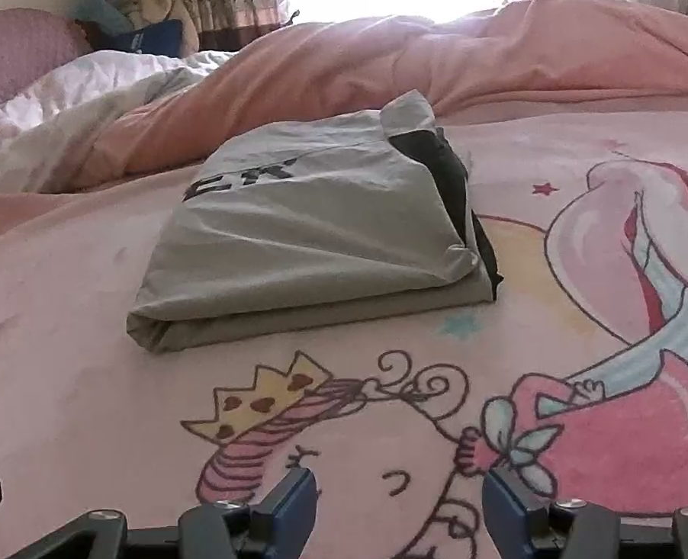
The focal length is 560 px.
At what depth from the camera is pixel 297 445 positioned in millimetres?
319

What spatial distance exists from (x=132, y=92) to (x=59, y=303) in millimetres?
608

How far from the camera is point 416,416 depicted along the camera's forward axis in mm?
320

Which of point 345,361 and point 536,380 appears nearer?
point 536,380

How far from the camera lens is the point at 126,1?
2.30 meters

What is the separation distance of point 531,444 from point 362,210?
237mm

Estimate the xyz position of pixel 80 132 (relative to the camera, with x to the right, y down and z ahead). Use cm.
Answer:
(-47.3, -27.1, 92.2)

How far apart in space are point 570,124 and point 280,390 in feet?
1.80

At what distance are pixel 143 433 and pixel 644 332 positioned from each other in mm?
338

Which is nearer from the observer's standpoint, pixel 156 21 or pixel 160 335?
pixel 160 335

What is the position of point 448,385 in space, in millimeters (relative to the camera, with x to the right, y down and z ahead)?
(63, 63, 336)

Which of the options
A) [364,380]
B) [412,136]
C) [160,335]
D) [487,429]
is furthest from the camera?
[412,136]

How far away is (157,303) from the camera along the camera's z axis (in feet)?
1.36

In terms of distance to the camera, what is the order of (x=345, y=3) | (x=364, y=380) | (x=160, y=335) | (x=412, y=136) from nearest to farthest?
(x=364, y=380) < (x=160, y=335) < (x=412, y=136) < (x=345, y=3)

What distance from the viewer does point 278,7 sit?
235.8cm

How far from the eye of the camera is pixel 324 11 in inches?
109.01

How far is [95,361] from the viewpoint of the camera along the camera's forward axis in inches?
17.15

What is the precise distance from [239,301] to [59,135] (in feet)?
2.39

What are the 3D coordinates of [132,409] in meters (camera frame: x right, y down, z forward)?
(-0.150, 0.088, 0.375)

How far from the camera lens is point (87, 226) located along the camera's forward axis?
0.71 metres

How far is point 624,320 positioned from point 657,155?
329 millimetres

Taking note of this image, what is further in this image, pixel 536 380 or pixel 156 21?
pixel 156 21

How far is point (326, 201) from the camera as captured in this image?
1.550 feet
